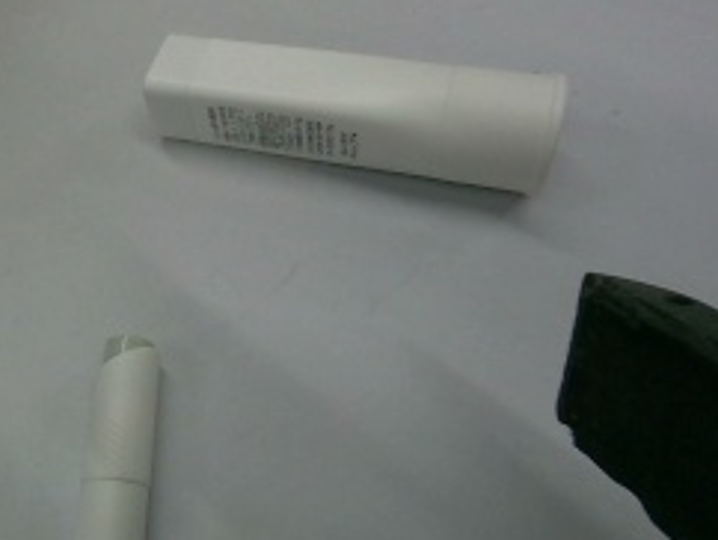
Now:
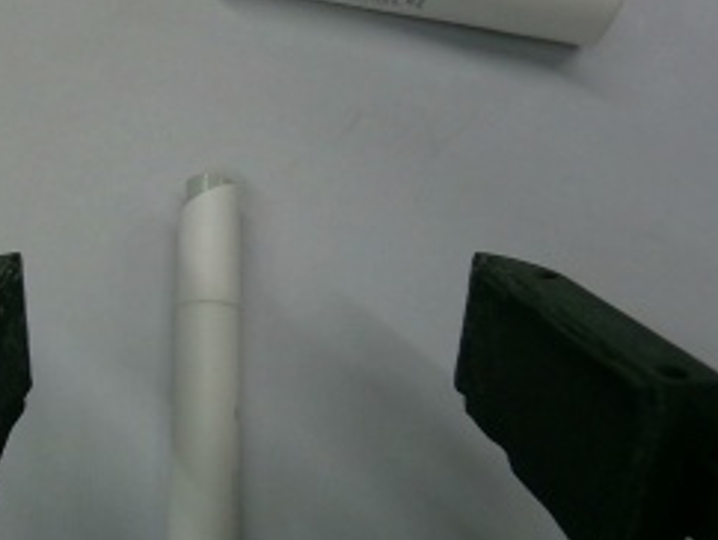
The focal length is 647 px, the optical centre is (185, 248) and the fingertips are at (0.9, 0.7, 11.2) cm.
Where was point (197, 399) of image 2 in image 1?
out of view
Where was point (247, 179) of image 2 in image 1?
[173, 337]
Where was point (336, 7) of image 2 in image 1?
[277, 158]
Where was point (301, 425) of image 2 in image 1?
out of view
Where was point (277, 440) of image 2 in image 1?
out of view
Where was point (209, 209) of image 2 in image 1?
[121, 375]
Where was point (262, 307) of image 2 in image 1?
[185, 477]
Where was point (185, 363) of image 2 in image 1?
out of view
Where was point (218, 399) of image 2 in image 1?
out of view
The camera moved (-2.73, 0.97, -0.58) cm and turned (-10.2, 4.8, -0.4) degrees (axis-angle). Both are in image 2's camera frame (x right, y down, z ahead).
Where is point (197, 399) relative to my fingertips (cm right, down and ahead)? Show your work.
In image 1: out of view, so can't triangulate
Estimated depth ≈ 11.9 cm
Right of the camera = (x - centre x) * depth / focal length = (197 - 185) * 11.9 / 647 = 0.2 cm
Down from the camera = (y - centre y) * depth / focal length = (399 - 248) * 11.9 / 647 = 2.8 cm
Offset = (right, down, depth) - fingertips = (0.2, 2.8, 11.9) - (0.9, 0.7, 11.2) = (-0.7, 2.1, 0.7) cm
Between the fingers? no
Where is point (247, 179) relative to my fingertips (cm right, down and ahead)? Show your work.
In image 1: (173, 337)
Lens distortion: small
With the camera's turn undone = (173, 337) rotated by (10.2, -4.8, 0.4) degrees = (119, 221)
Shift in x = 119 - 247 = -128 px
Pixels from centre = 119 - 185 = -66 px
Depth = (focal length * move right - pixels from centre * move ahead) / shift = (647 * (-2.73) - (-66) * (-0.58)) / (-128) = (-1766.31 - 38.28) / (-128) = -1804.59 / (-128) = 14.1 cm
Right of the camera = (x - centre x) * depth / focal length = (247 - 185) * 14.1 / 647 = 1.4 cm
Down from the camera = (y - centre y) * depth / focal length = (179 - 248) * 14.1 / 647 = -1.5 cm
Offset = (right, down, depth) - fingertips = (1.4, -1.5, 14.1) - (0.9, 0.7, 11.2) = (0.5, -2.2, 2.9) cm
Between the fingers? no
